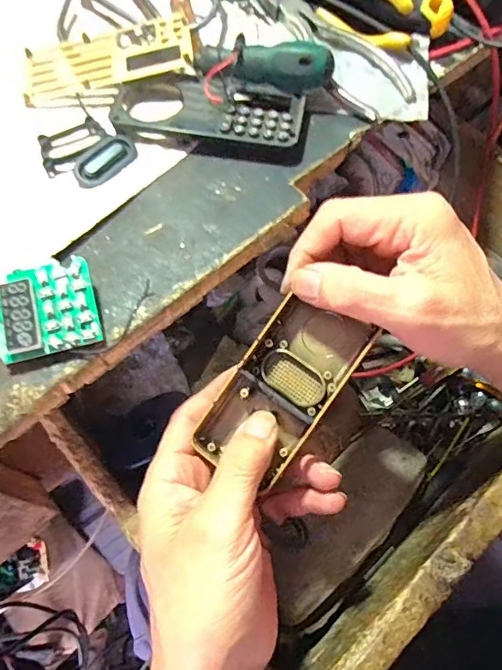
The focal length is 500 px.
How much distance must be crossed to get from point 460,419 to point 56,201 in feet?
1.097

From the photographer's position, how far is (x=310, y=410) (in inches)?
10.33

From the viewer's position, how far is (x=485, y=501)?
11.37 inches

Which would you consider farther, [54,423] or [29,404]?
[54,423]

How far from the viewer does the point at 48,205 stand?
10.55 inches

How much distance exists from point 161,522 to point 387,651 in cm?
13.7

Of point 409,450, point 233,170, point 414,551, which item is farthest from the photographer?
point 409,450

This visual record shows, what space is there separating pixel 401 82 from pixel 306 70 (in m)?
0.064

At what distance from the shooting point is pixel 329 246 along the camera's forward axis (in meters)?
0.257

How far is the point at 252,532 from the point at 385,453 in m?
0.172

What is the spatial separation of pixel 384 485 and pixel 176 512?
0.174 metres

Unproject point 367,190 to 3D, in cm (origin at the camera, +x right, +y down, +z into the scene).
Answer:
(10.7, -13.3, 45.7)

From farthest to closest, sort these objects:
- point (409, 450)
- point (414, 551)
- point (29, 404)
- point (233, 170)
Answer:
point (409, 450) → point (414, 551) → point (233, 170) → point (29, 404)

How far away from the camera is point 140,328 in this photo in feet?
0.784

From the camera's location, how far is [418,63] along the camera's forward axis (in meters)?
0.312

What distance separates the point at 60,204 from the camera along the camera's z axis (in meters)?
0.267

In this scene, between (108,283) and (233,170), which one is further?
(233,170)

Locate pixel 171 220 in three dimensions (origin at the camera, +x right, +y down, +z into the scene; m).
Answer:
(-0.042, -0.061, 0.264)

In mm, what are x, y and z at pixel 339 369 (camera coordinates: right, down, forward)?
(47, 18, 266)

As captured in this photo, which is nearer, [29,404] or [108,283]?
[29,404]

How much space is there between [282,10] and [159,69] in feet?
0.310

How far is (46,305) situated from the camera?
8.99 inches

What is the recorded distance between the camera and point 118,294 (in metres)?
0.246
